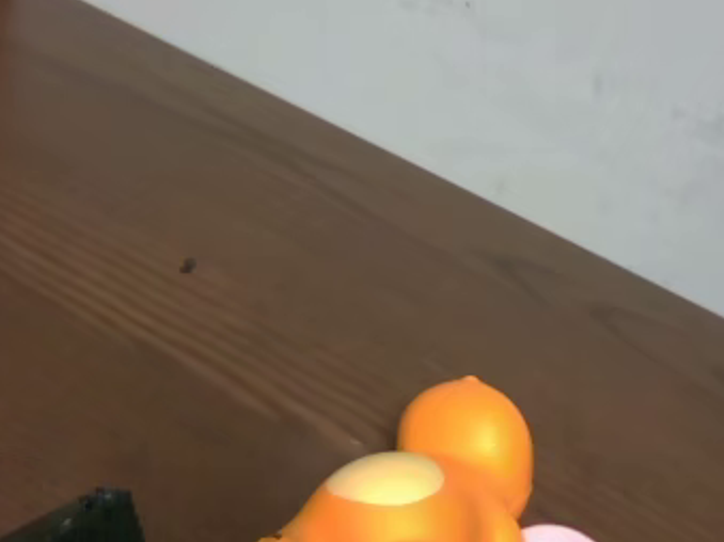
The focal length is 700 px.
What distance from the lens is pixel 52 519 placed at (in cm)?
8.8

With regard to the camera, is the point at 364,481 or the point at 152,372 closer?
the point at 364,481

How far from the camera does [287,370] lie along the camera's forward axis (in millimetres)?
364

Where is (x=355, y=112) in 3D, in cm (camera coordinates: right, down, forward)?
(-0.3, -14.3, 63.4)

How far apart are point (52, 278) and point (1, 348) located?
0.056 meters

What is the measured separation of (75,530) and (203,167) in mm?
442

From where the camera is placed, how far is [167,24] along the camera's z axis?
668 mm

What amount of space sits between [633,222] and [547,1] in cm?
19.9

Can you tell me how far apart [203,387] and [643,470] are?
0.815 feet

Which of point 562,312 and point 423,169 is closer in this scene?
point 562,312

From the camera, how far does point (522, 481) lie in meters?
0.280

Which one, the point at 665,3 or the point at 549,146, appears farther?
the point at 549,146

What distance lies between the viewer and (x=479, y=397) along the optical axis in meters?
0.290

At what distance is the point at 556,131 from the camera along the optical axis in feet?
1.876

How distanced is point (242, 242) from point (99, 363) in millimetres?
138

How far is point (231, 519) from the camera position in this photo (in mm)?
284

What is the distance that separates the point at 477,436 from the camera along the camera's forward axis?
27.7 centimetres

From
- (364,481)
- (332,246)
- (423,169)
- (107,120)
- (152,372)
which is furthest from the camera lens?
(423,169)

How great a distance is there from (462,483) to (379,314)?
0.646 feet

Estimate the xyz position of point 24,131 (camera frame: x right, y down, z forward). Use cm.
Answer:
(-21.3, -8.9, 47.6)

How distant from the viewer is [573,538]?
0.259 m

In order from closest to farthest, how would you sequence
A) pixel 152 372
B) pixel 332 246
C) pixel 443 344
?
pixel 152 372, pixel 443 344, pixel 332 246

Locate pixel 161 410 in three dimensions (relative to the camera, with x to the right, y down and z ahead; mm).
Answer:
(-87, 62, 320)
